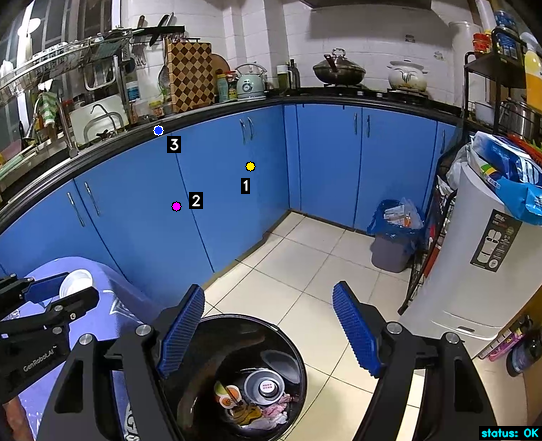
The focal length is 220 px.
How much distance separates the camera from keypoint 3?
I'd say 618 millimeters.
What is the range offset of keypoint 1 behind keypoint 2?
Around 265 millimeters, I think.
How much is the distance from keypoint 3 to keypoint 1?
roughly 495 millimeters
